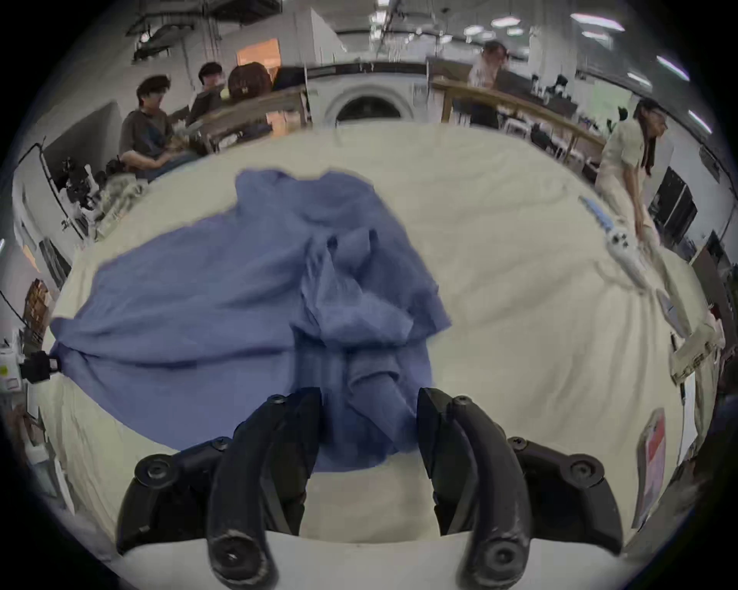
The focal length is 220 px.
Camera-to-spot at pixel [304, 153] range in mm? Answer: roughly 375 mm
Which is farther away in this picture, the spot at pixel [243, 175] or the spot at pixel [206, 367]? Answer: the spot at pixel [243, 175]
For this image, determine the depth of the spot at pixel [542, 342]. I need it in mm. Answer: roughly 140 mm
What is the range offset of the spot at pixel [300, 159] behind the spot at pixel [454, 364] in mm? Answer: roughly 217 mm
